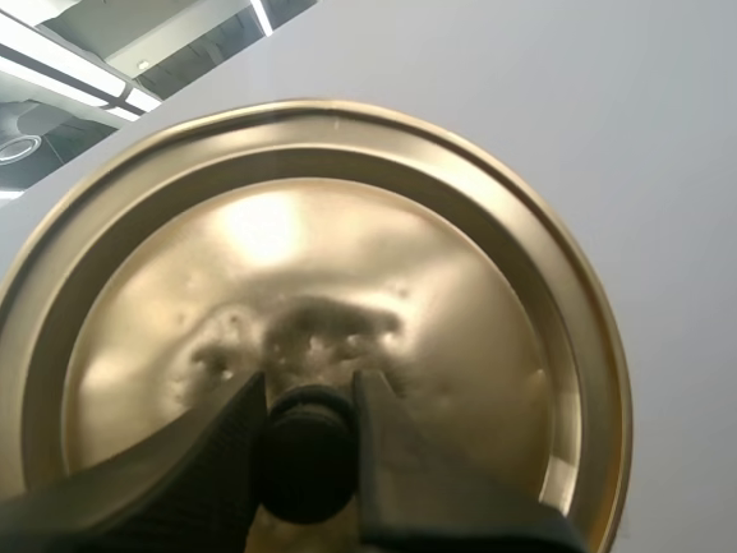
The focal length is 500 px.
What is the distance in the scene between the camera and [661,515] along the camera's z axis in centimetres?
31.8

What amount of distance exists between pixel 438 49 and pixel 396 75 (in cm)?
3.9

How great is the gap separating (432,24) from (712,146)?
0.224m

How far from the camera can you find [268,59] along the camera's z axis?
390mm

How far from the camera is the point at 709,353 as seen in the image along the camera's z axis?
0.340 metres

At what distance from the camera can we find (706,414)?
0.328m

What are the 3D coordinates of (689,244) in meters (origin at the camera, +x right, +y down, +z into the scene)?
(0.220, -0.022, 0.339)

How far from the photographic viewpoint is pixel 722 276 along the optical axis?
1.107 ft

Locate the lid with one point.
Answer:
[330,262]

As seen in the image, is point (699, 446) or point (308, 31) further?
point (308, 31)

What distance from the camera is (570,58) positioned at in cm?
37.2

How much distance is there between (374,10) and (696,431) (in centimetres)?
38.4

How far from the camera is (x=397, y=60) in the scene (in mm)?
383

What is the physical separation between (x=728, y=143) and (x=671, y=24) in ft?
0.329

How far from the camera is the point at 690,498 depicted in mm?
319

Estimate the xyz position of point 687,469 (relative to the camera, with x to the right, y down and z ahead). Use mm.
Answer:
(207, 125, 322)
